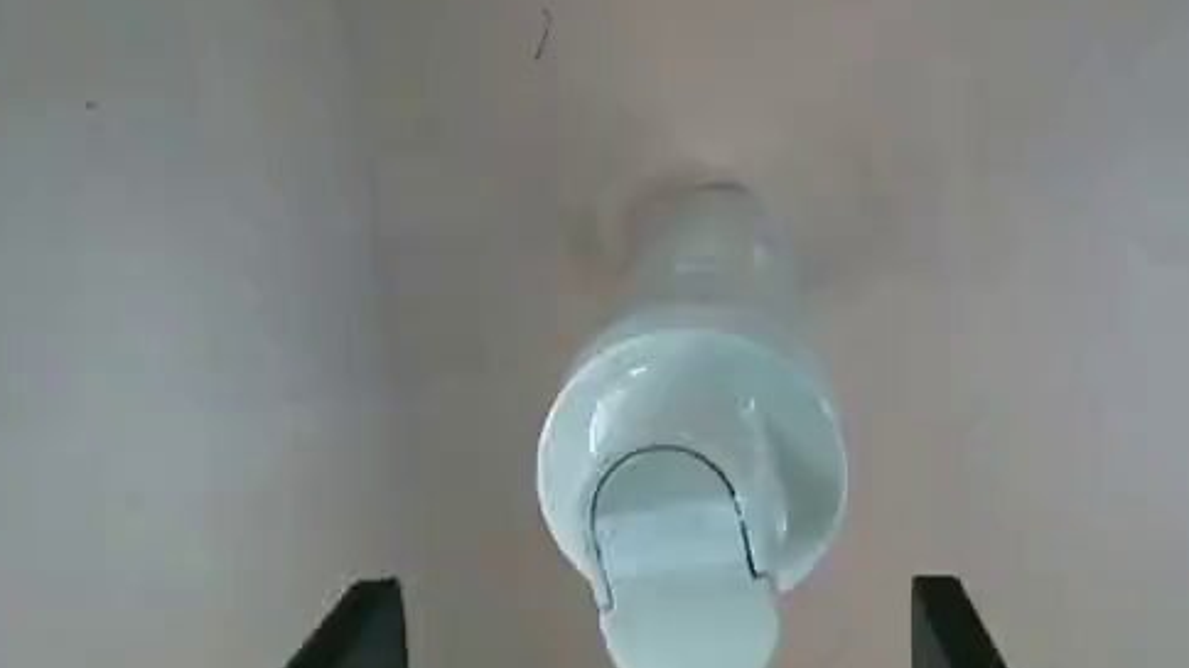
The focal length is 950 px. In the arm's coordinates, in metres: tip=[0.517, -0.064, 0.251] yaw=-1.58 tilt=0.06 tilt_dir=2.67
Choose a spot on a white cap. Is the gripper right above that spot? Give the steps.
White cap: pixel (689, 514)
Where the gripper would land: (666, 592)
Offset right in the picture ≈ 0.005 m
Offset up in the picture ≈ 0.015 m
Picture right, in the arm's axes = (cos(yaw), sin(yaw)) = (cos(-1.58), sin(-1.58)) = (-0.009, -1.000)
Picture up, in the arm's axes = (-sin(yaw), cos(yaw)) = (1.000, -0.009)
Move = offset right × picture right + offset up × picture up = 0.005 × (-0.009, -1.000) + 0.015 × (1.000, -0.009) = (0.015, -0.005) m
Goal = tip + move = (0.517, -0.064) + (0.015, -0.005) = (0.532, -0.069) m
Distance to move = √(0.015² + (-0.005)²) = 0.016 m
Lined up (within 0.02 m)? 0.016 < 0.02, so yes
